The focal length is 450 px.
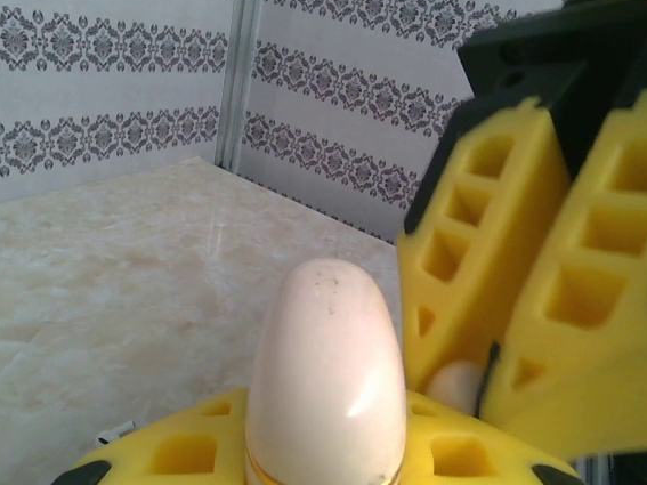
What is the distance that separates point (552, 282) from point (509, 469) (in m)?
0.03

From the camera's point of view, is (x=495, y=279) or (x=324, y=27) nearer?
(x=495, y=279)

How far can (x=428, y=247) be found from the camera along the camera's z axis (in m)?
0.10

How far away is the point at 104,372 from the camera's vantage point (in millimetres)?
384

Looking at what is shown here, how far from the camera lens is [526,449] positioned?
6.7cm

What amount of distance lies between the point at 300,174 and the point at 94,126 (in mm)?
370

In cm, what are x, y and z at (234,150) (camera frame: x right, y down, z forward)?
(-18.4, -19.1, 92.8)

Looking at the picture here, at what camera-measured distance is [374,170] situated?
80.5 cm

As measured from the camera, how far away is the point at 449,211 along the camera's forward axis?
0.10m

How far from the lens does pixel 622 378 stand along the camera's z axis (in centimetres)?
6.5

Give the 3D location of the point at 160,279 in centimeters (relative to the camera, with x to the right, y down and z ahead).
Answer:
(-19.0, 4.3, 52.0)

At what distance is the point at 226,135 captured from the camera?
911mm

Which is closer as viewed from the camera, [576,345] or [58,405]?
[576,345]

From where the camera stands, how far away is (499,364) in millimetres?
77

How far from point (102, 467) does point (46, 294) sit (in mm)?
466

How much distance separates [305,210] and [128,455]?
73.2cm

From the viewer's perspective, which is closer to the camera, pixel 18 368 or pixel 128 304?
pixel 18 368
